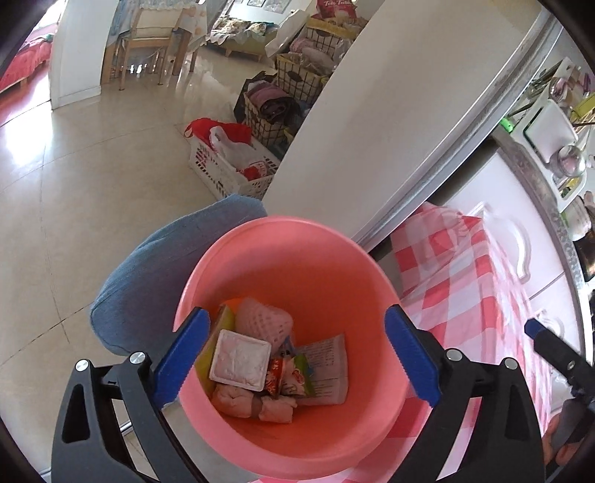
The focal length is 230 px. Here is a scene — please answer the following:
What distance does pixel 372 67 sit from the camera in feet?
0.83

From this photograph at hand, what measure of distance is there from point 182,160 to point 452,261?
109.2 centimetres

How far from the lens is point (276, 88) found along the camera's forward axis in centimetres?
87.6

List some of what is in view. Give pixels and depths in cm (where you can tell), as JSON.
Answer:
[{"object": "blue cushion", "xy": [156, 275], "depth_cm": 16.8}, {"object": "printed paper packet", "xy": [327, 368], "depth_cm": 25.1}, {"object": "pink foam net", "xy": [262, 321]}, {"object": "pink plastic bin", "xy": [298, 260], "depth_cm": 25.2}, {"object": "white square tray", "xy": [240, 360], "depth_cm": 22.9}]

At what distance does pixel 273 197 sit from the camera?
0.49m

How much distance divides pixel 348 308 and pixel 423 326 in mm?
136

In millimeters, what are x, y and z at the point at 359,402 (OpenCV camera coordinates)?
(61, 160, 188)

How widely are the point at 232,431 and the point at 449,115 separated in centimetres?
35.0

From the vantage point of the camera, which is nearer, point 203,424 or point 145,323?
point 203,424

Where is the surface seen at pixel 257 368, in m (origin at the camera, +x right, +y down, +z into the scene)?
(-0.047, 0.139, 0.232)

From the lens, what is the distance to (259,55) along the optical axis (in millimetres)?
2452

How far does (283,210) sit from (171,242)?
1.030ft

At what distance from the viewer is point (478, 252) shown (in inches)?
11.83

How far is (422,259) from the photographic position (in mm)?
504

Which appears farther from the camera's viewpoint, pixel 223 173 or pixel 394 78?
pixel 223 173

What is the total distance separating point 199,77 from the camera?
158.7 cm

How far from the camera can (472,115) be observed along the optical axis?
0.564ft

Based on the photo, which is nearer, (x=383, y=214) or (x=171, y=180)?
(x=383, y=214)
